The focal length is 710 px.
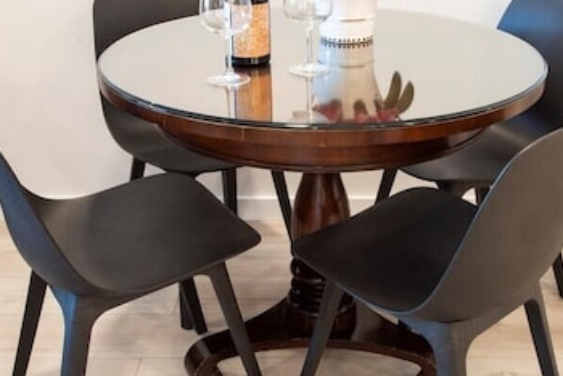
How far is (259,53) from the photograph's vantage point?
1.50 metres

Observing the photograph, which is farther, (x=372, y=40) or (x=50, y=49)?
(x=50, y=49)

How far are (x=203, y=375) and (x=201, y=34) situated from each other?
815 mm

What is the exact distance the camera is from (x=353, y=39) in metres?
1.59

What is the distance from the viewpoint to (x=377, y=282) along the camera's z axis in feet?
4.31

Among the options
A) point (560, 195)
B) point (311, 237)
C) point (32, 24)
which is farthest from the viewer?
point (32, 24)

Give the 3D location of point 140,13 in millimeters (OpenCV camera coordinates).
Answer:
(-404, -502, 2092)

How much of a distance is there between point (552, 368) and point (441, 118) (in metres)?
0.62

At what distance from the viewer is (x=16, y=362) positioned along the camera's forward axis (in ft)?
5.48

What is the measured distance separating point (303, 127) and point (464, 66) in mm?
482

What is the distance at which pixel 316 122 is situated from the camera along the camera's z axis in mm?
1182

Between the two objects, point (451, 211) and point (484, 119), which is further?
point (451, 211)

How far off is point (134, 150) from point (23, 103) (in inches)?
26.4

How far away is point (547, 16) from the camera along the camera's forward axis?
1.94 meters

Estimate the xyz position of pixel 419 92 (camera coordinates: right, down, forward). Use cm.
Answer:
(26, -18, 133)

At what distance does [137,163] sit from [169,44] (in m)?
0.51

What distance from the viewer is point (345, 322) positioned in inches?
70.8

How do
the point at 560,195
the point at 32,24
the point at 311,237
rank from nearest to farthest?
the point at 560,195, the point at 311,237, the point at 32,24

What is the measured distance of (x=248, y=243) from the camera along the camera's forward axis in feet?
4.67

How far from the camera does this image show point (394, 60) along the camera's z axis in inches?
60.4

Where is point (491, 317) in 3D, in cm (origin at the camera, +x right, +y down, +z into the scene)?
(38, 23, 125)

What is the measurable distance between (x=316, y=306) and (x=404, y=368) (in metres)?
0.27

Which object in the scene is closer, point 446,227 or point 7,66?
point 446,227
